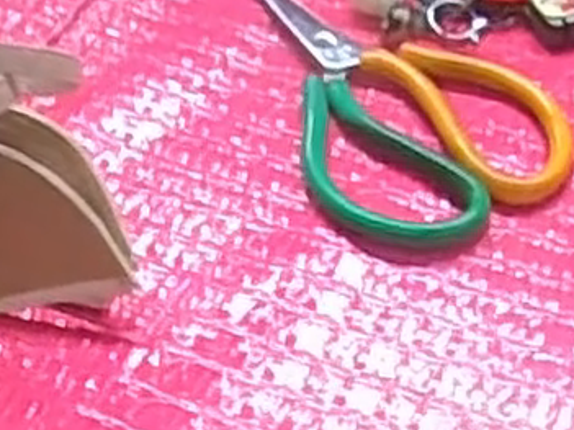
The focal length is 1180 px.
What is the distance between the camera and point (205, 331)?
1.360ft

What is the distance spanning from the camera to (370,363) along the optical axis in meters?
0.401

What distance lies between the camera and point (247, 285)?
1.404 feet

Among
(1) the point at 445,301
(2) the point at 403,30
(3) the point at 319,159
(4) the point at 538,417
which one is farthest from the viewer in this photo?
(2) the point at 403,30

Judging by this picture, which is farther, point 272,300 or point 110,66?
point 110,66

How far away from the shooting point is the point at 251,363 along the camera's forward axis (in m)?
0.405

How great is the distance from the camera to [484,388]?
0.388 meters

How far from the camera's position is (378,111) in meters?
0.490

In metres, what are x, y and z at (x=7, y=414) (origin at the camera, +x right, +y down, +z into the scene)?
(-0.092, 0.066, 0.399)

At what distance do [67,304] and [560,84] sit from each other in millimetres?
222

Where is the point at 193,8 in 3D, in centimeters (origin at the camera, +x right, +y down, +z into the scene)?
(-4.2, -9.4, 55.2)

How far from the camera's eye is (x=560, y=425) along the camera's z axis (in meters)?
0.375

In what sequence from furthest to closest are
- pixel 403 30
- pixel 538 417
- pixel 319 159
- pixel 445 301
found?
pixel 403 30, pixel 319 159, pixel 445 301, pixel 538 417

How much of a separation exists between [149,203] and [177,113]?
0.172ft

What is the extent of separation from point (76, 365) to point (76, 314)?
0.023 meters

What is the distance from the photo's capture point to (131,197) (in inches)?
18.34

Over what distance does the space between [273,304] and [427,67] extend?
134mm

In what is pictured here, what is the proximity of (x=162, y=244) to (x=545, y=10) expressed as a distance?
0.641ft

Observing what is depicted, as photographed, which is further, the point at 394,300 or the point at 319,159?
the point at 319,159

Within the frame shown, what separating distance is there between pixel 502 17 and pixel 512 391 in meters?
0.203

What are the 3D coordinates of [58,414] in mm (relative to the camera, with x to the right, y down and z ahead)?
(-75, 66, 396)

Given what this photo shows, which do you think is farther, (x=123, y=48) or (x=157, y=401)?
(x=123, y=48)

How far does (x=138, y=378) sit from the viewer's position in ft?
1.320
